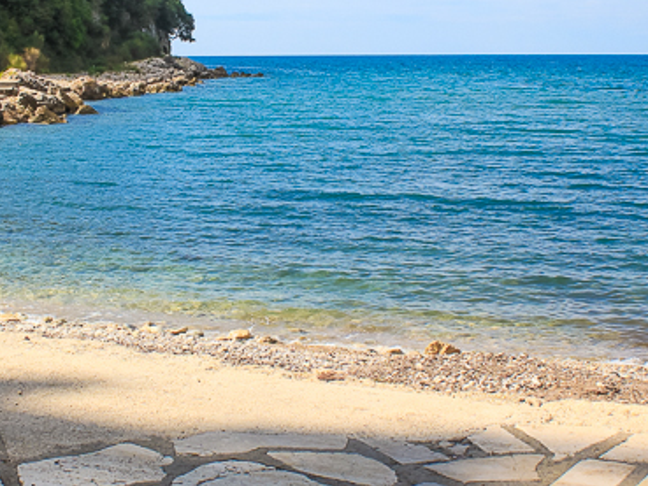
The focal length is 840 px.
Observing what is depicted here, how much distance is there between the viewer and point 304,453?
423 cm

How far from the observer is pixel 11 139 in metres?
31.8

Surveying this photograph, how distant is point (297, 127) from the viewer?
39.7 m

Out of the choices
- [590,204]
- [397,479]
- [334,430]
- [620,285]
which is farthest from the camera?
[590,204]

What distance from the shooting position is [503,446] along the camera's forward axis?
4.48 m

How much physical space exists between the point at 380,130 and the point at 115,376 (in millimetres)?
32384

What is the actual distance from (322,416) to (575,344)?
14.9 ft

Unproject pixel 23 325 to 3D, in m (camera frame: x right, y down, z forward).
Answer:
(-3.03, 0.83, 8.26)

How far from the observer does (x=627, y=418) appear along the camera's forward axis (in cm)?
526

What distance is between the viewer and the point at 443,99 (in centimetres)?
6311

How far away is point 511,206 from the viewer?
1763cm

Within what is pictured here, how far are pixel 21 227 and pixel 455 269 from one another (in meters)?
7.67

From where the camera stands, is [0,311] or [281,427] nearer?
[281,427]

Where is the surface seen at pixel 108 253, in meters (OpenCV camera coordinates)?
(-3.30, 0.16, 12.58)

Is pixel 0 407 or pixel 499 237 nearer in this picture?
pixel 0 407

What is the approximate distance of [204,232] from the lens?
572 inches

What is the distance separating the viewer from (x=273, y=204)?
58.4 ft

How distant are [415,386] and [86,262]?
22.5 feet

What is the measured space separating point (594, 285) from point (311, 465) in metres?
7.95

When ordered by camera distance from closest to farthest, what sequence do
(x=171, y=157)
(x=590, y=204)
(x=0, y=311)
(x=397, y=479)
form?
(x=397, y=479) → (x=0, y=311) → (x=590, y=204) → (x=171, y=157)

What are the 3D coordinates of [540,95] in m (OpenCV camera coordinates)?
(16.60, -11.43, 65.66)

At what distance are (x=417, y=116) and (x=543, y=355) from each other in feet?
126

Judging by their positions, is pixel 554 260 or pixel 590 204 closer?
pixel 554 260
